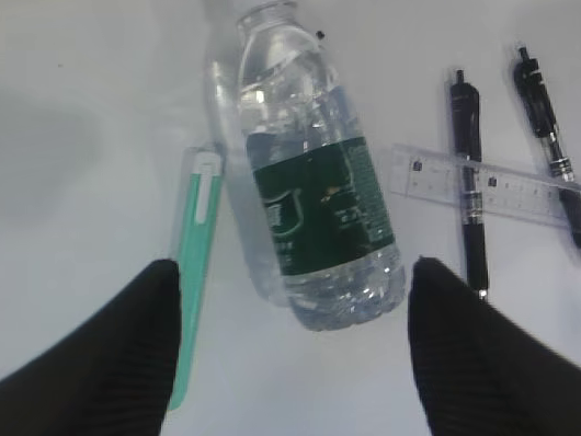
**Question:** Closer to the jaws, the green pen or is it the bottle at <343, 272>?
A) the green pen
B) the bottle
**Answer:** B

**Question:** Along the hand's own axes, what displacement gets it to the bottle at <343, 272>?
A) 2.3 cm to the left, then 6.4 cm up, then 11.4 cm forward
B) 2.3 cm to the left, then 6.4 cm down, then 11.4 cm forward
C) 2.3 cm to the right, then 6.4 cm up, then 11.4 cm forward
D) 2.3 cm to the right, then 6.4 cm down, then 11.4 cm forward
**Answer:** D

